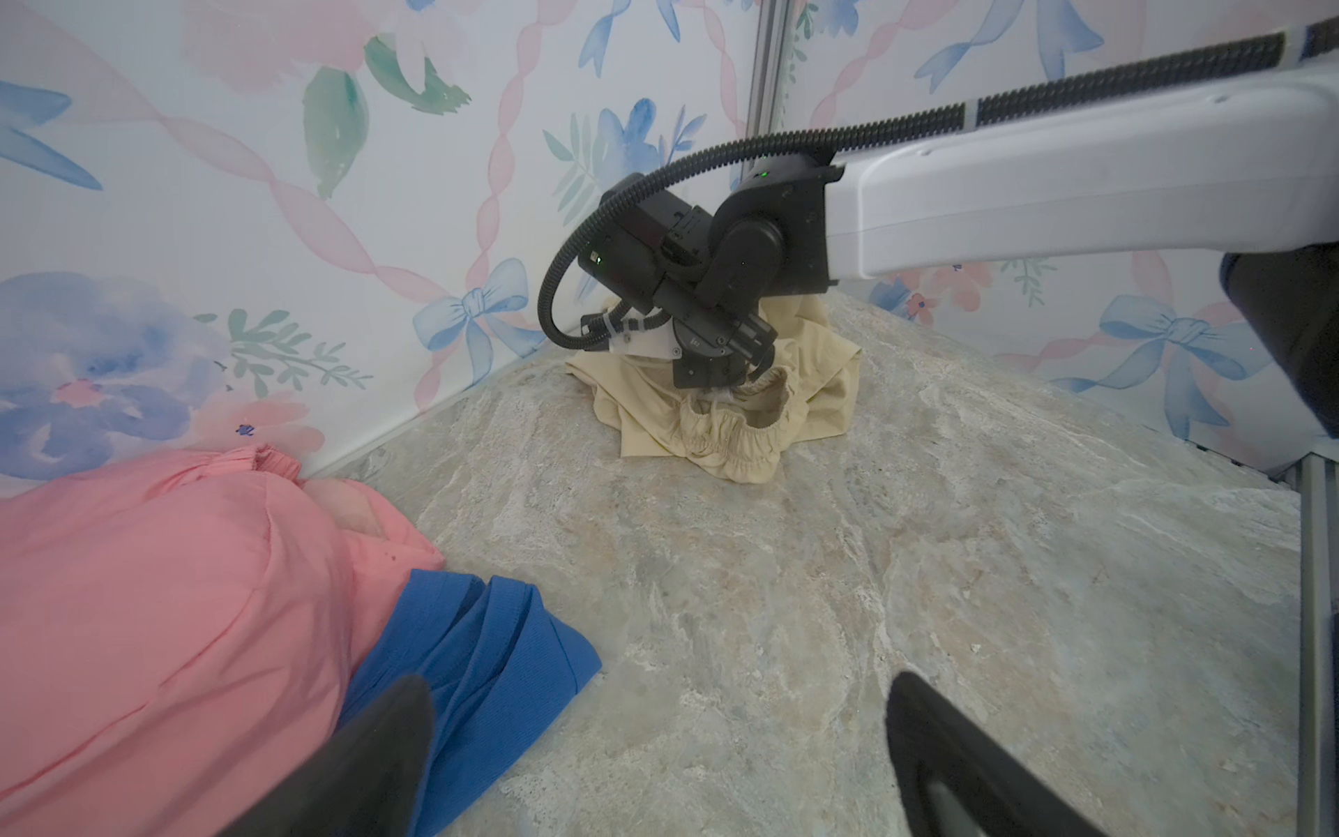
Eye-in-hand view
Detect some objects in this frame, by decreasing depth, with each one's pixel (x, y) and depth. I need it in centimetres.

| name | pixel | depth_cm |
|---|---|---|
| blue cloth | [498, 668] | 32.7 |
| pink cloth | [180, 631] | 22.2 |

